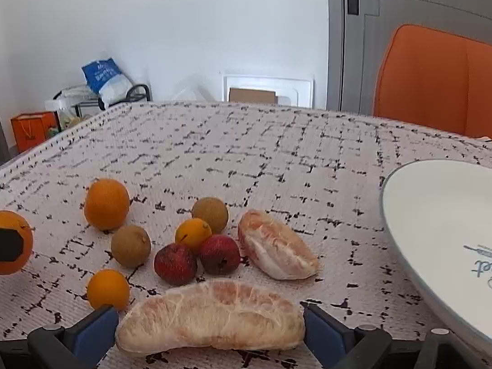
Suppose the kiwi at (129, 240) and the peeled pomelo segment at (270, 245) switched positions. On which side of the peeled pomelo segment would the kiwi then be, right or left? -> right
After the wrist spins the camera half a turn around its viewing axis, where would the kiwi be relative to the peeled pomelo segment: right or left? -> right
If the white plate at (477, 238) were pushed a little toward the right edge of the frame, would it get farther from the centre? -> yes
